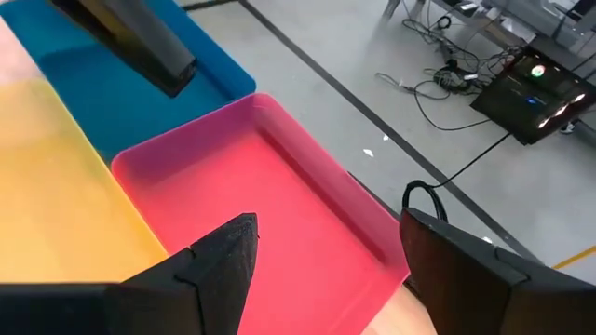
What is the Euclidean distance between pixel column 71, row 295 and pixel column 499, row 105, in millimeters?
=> It comes to 2406 mm.
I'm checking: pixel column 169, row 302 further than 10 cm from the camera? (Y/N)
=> N
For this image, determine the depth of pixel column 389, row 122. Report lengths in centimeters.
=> 176.2 cm.
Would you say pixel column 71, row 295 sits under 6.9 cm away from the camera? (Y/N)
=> Y
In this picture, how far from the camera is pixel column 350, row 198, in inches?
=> I'd estimate 13.3 in.
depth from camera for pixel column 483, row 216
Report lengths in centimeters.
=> The camera is 152.7 cm from pixel column 483, row 216.
